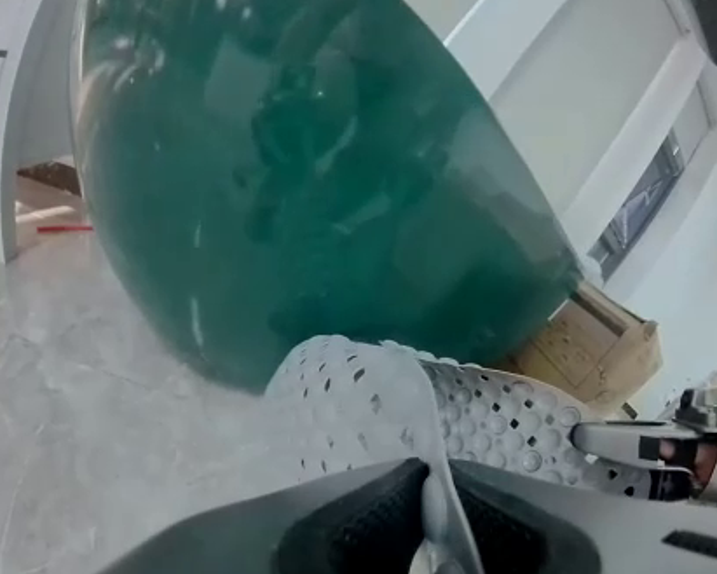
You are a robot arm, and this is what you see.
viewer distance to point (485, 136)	251 millimeters
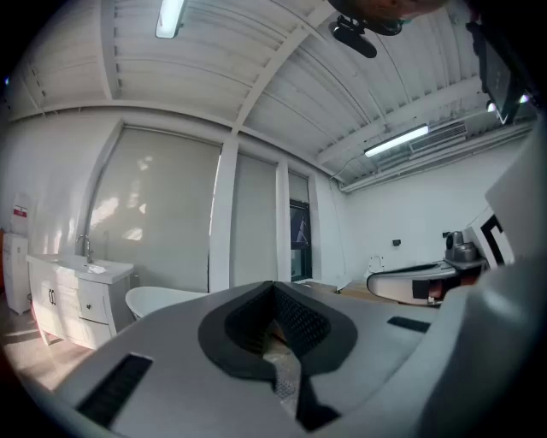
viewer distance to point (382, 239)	2373 millimeters
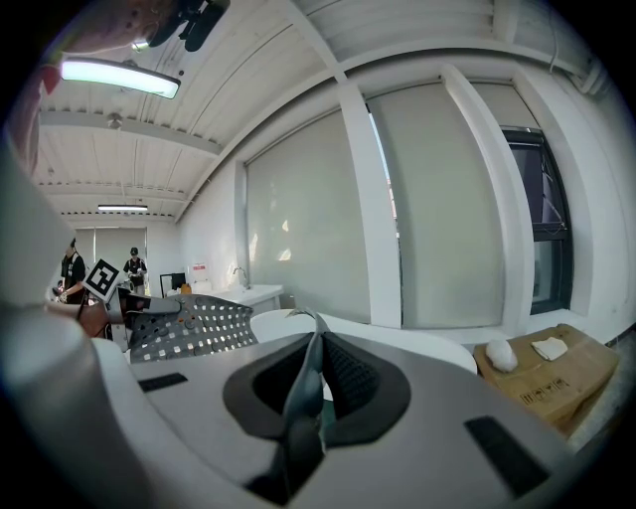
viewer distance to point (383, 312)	956 millimeters
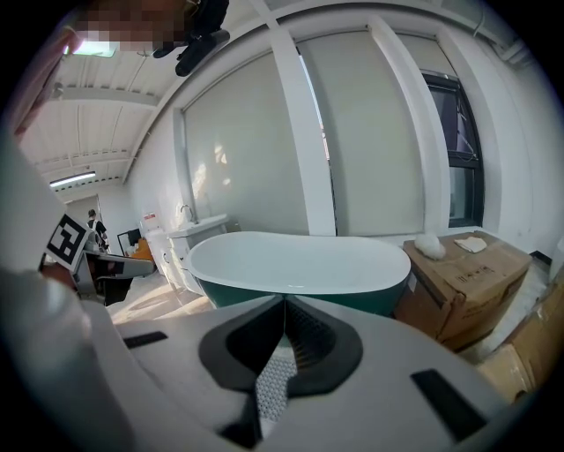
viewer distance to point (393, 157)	790 millimeters
